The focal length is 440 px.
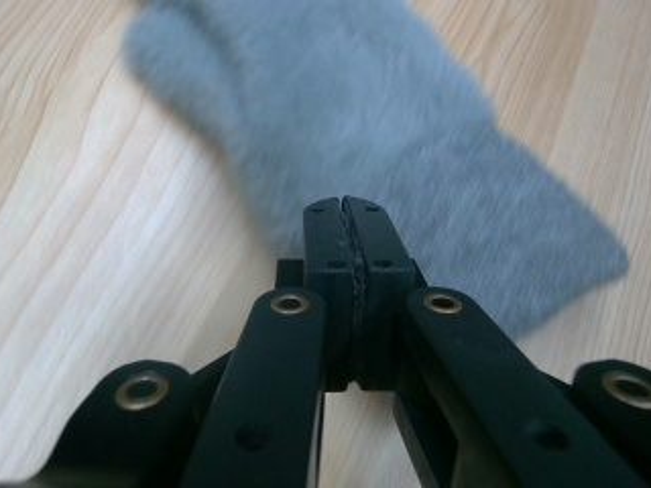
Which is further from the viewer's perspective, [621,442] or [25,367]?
[25,367]

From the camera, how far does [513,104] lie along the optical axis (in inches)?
7.14

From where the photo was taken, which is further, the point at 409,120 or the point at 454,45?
the point at 454,45

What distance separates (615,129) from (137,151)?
0.19 metres

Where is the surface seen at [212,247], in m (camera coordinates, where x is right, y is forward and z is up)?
(-0.037, 0.144, -0.001)

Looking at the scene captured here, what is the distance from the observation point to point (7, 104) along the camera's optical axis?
0.15m

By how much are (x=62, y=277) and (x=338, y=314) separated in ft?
0.32

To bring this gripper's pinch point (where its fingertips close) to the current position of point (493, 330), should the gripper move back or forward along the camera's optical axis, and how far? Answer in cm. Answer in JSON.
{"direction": "back", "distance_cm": 4.2}

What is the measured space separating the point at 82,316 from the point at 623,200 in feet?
0.64

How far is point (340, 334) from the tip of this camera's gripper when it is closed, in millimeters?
31

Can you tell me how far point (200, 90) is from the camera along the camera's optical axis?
0.530 ft

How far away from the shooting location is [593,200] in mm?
170

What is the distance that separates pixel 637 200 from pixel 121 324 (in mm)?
191

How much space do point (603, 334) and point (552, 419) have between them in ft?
0.39

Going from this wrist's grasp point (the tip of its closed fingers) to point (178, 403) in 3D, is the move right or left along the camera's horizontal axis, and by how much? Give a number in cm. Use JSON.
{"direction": "left", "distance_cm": 2.6}

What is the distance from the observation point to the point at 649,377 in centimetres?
6.2

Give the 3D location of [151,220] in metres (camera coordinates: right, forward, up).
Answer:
(-0.058, 0.145, 0.008)

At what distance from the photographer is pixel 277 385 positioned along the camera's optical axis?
5.8 cm

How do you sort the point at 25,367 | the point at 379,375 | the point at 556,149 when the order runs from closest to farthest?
1. the point at 379,375
2. the point at 25,367
3. the point at 556,149

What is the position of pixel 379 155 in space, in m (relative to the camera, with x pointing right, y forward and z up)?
(0.019, 0.162, 0.032)

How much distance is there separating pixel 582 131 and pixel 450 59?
61 millimetres

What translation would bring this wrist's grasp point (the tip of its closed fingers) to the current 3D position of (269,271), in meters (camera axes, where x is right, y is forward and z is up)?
(-0.025, 0.032, -0.007)

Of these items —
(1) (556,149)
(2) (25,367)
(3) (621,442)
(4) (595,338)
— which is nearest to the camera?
(3) (621,442)

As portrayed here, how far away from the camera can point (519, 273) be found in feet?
0.48

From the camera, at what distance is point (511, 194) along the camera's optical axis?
158 mm

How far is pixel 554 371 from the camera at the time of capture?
144 millimetres

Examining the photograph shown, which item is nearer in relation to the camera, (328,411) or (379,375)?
(379,375)
